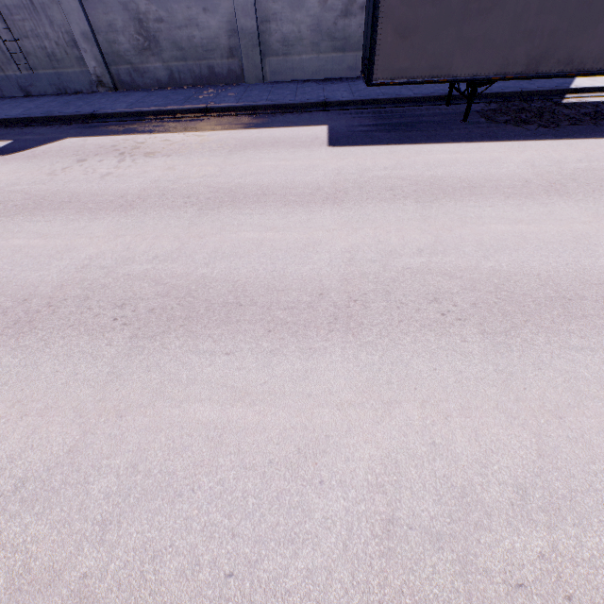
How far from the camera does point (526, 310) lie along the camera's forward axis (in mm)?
4430

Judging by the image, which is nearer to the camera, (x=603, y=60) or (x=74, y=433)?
(x=74, y=433)

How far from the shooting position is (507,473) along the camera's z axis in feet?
9.77

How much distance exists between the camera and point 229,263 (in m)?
5.56

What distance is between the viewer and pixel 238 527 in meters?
2.78

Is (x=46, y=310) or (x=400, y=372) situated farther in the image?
(x=46, y=310)

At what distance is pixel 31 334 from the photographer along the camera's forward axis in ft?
15.0

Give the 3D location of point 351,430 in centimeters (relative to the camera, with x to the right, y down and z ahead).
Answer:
(55, 142, 334)

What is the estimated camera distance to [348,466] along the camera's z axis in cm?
309

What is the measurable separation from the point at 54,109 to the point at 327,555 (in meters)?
19.8

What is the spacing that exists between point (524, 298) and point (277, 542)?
4.61m

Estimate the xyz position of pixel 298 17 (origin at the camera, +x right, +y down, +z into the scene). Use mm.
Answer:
(-155, -13330, 14148)

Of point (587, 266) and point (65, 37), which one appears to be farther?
point (65, 37)

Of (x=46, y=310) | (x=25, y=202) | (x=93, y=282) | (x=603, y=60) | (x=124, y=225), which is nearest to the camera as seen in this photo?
(x=46, y=310)

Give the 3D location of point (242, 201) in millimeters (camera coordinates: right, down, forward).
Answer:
(-1438, -2412, 7246)

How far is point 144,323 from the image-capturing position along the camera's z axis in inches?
182

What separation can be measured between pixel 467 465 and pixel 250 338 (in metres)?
2.95

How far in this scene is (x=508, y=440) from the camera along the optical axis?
319 centimetres

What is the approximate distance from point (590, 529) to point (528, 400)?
3.94ft

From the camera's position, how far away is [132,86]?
16.2m

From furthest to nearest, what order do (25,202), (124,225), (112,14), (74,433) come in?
(112,14)
(25,202)
(124,225)
(74,433)

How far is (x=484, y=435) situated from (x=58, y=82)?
78.1 feet

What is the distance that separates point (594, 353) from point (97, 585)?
5.88 metres
